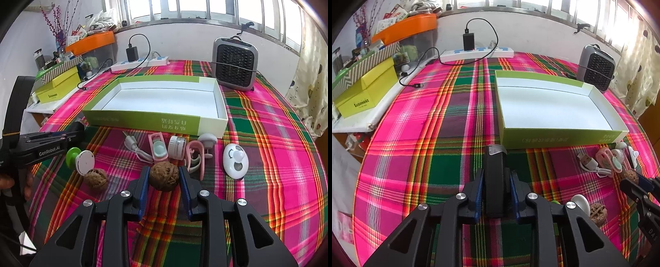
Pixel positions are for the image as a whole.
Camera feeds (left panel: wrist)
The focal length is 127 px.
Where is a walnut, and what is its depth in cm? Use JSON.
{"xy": [163, 178], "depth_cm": 9.8}
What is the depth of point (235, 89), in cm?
27.3
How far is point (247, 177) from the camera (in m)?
0.125
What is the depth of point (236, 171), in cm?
11.8
